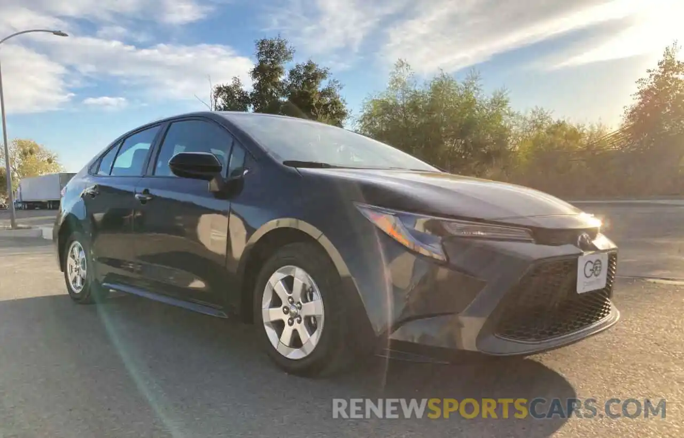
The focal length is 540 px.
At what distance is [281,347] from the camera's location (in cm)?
292

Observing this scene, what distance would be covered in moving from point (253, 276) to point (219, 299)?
0.28 metres

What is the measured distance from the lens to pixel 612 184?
99.5 ft

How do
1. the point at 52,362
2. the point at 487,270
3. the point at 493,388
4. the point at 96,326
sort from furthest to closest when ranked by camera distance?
the point at 96,326
the point at 52,362
the point at 493,388
the point at 487,270

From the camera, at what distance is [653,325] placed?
392 cm

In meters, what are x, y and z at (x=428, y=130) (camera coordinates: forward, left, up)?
(29.02, -4.64, 4.76)

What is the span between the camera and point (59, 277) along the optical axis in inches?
262

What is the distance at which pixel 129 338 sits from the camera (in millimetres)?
3781

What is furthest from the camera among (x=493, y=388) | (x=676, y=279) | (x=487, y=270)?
(x=676, y=279)

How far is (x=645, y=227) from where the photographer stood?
40.1 ft

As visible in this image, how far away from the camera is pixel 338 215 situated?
2664 mm

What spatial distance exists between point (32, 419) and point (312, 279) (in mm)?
1433

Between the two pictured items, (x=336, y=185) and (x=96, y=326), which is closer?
(x=336, y=185)

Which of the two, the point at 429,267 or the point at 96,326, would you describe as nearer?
the point at 429,267

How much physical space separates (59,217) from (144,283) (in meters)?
2.02

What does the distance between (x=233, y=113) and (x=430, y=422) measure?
2461mm

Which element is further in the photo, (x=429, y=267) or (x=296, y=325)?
(x=296, y=325)

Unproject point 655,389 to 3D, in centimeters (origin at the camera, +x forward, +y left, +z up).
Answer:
(272, -157, -86)

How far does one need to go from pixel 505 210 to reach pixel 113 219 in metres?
3.03

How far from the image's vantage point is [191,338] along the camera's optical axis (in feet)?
12.4

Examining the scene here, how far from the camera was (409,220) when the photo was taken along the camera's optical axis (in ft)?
8.11

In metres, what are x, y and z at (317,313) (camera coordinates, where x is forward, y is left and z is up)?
(2.72, 0.12, -0.48)

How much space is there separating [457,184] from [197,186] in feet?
5.30
